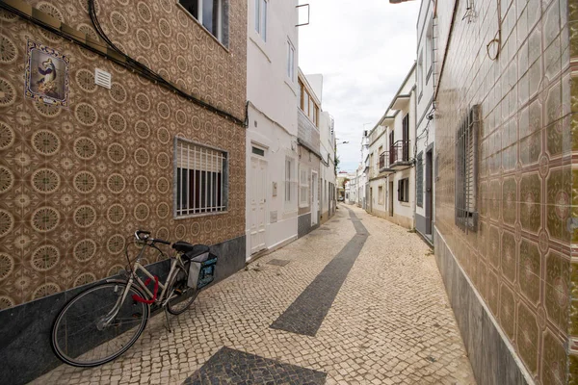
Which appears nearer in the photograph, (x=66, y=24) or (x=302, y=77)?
(x=66, y=24)

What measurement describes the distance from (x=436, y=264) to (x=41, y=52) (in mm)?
7135

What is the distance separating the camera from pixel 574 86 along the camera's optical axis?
3.26 ft

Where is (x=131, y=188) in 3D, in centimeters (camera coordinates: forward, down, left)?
(333, -5, 178)

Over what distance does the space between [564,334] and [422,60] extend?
34.7 feet

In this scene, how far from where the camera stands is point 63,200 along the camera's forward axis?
2.61 meters

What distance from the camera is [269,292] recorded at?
4.64 metres

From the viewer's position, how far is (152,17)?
3641 millimetres

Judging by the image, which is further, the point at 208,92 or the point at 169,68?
the point at 208,92

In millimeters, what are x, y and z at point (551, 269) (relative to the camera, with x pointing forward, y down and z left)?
(1146, 302, -1024)

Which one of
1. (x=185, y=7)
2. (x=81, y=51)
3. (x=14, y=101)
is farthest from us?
(x=185, y=7)

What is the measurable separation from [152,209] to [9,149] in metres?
1.58

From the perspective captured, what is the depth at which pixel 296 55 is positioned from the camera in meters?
9.74

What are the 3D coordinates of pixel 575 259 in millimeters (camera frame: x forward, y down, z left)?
(987, 225, -963)

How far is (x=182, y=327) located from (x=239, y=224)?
2.71 meters

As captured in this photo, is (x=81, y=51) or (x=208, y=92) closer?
(x=81, y=51)

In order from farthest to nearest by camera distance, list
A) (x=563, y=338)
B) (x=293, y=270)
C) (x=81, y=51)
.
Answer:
(x=293, y=270) → (x=81, y=51) → (x=563, y=338)

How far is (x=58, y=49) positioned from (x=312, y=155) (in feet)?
35.2

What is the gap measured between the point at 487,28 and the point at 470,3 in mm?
933

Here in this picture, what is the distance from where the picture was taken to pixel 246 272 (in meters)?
5.73

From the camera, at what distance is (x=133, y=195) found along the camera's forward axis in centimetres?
336

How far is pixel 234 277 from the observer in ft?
17.8

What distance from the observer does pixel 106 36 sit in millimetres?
3014
